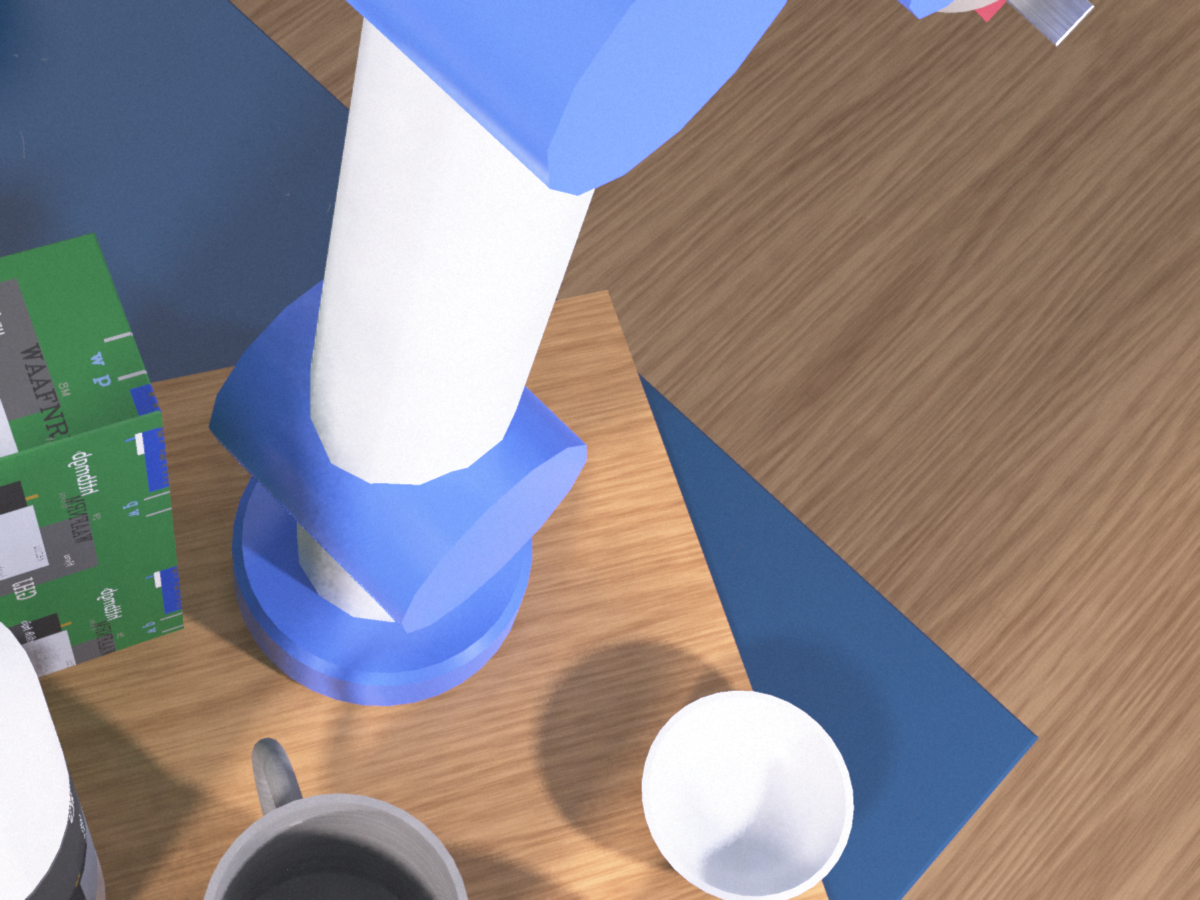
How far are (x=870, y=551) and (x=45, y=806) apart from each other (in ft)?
3.82

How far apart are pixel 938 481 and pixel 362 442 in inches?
44.16

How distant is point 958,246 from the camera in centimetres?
178.5

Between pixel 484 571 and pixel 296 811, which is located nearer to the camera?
pixel 296 811

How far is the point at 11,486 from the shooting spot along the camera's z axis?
59.3 cm

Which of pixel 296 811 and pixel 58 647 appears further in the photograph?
pixel 58 647

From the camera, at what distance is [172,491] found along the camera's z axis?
2.614 ft

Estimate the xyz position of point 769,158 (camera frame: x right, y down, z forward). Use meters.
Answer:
(0.163, -0.280, 1.792)

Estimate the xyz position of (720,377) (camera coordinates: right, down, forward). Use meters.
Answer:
(0.109, -0.065, 1.681)

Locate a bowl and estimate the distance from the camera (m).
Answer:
(747,797), 0.777 m

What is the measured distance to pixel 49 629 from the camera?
71.2 centimetres

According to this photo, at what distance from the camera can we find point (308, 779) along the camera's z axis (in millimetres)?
754

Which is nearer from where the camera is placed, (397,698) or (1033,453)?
(397,698)

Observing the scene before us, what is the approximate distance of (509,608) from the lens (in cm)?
76.3

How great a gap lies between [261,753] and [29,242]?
0.984 ft

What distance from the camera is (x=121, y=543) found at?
0.67 meters

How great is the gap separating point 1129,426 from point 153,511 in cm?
125.7

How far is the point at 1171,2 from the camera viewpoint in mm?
1964
